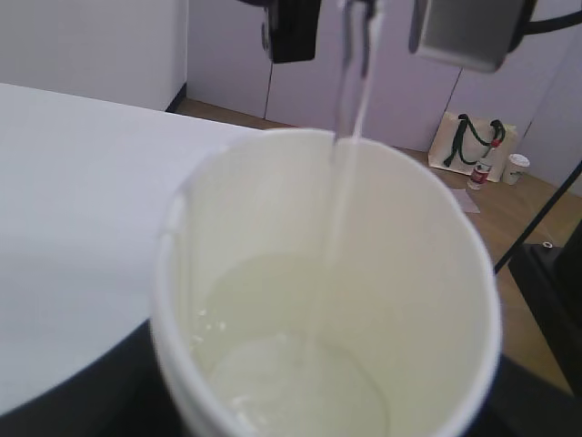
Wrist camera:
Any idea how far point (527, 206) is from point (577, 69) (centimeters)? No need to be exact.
Approx. 60cm.

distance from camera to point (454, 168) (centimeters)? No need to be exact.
Approx. 208cm.

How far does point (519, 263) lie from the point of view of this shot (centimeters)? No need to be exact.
Approx. 34cm.

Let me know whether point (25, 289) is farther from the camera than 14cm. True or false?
True.

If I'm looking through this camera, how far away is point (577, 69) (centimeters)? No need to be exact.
Approx. 187cm.

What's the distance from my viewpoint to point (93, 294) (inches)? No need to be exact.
Approx. 11in.

